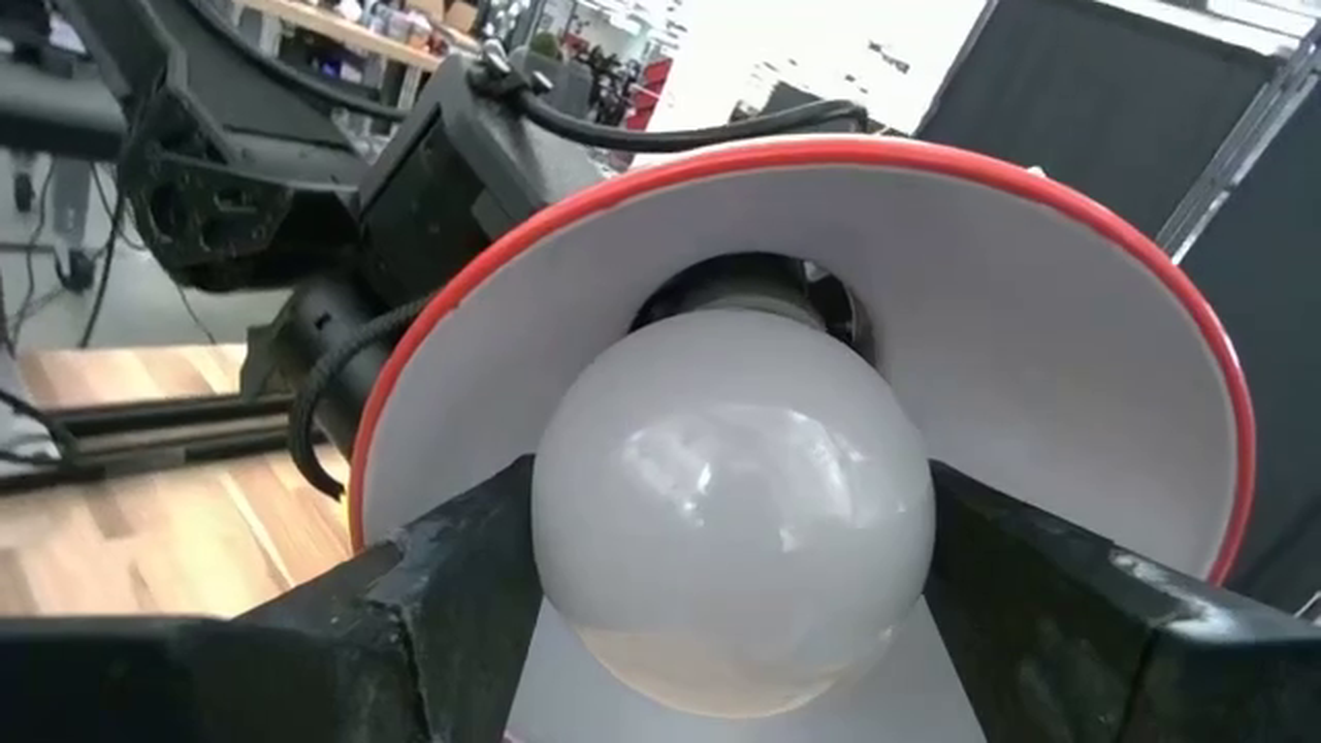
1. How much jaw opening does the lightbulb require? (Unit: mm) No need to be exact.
approximately 55 mm
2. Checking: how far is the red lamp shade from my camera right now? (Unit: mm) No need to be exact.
approximately 103 mm
